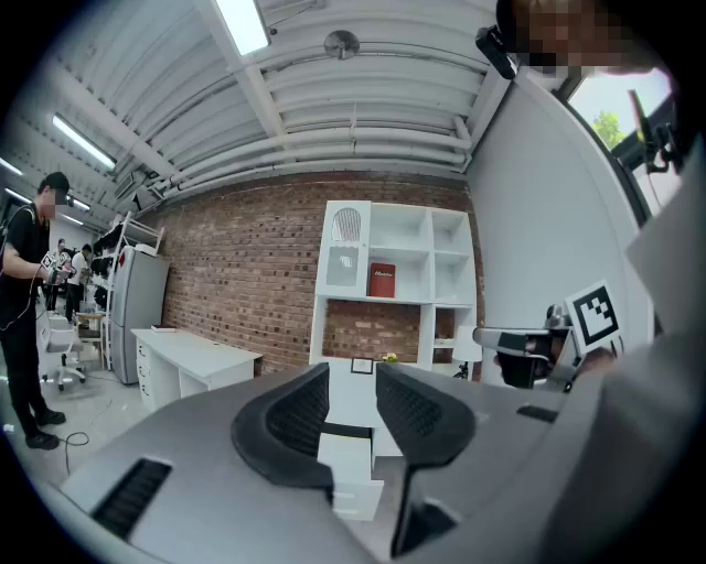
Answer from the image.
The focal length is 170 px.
The range from the camera to the spot at pixel (231,351) is 1.14 m.
The distance from the camera to the spot at pixel (286,142) comes out to 1.15 m.
Of the spot at pixel (205,203) and the spot at pixel (257,151), the one nearer the lens is the spot at pixel (257,151).
From where the picture was taken, the spot at pixel (444,207) is about 1.38 m away.
The distance from the camera to the spot at pixel (353,282) comes out to 0.97 m.
The distance from the camera to the spot at pixel (223,216) comes out to 1.57 m.
Straight-line distance, the spot at pixel (286,142) to the spot at pixel (231,351): 1.84 m.
